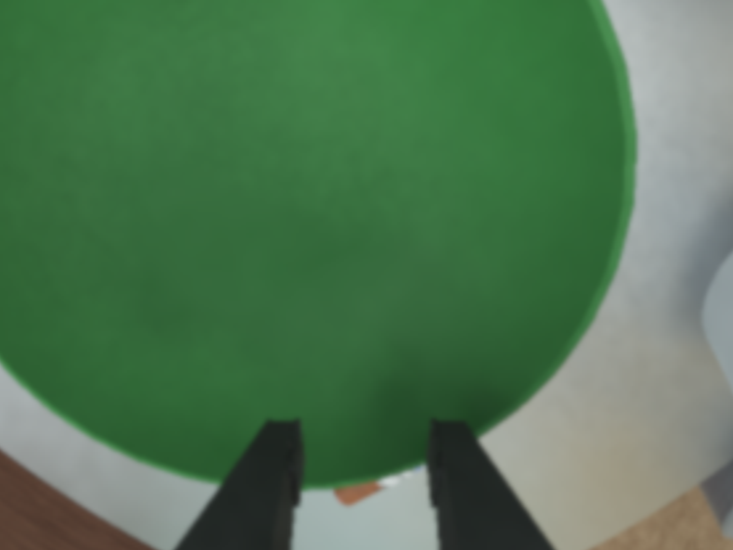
Estimate the distance from the camera to the spot at (467, 162). A rough figure will do.
=> Relative to the camera, the spot at (467, 162) sits at a depth of 13 cm.
Estimate the camera's range to the bowl at (271, 130). A rough figure will do.
=> Seen from the camera, the bowl at (271, 130) lies at a depth of 14 cm.
I'd like the distance from the camera to the spot at (567, 387). A rough figure will do.
=> Seen from the camera, the spot at (567, 387) lies at a depth of 19 cm.
